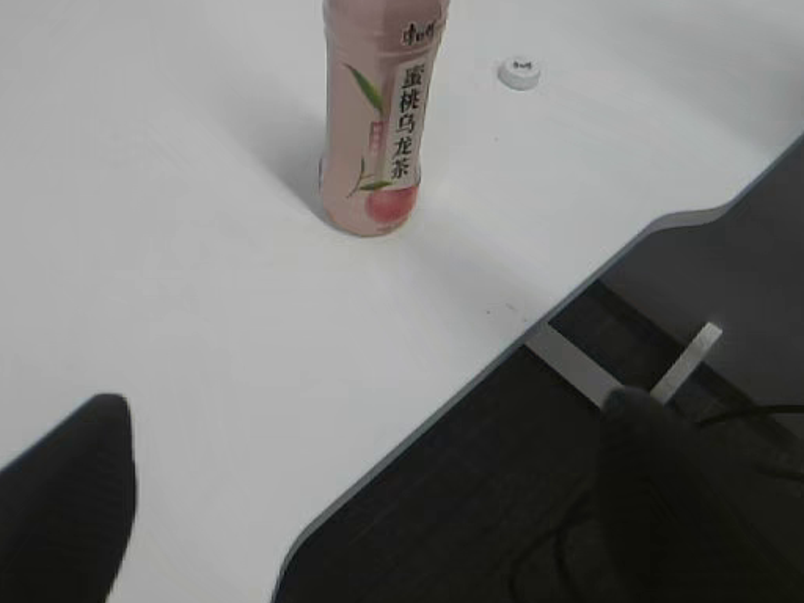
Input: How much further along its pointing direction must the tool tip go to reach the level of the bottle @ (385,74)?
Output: Approximately 0.276 meters
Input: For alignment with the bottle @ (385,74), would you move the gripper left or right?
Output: Right
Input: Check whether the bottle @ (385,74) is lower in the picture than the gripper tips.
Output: No
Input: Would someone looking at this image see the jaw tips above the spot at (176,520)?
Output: Yes
